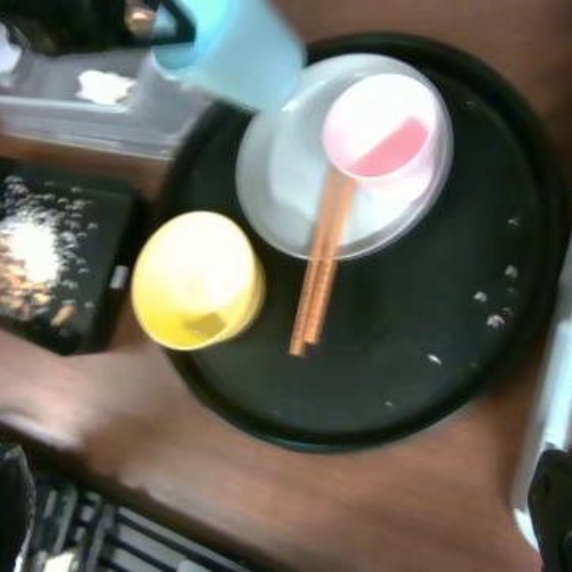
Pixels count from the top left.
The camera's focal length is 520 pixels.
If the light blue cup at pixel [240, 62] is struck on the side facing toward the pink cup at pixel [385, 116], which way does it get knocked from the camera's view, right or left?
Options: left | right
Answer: left
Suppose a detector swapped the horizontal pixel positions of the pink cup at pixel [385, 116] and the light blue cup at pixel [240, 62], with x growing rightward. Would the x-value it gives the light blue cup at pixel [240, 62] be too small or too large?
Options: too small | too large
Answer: too large
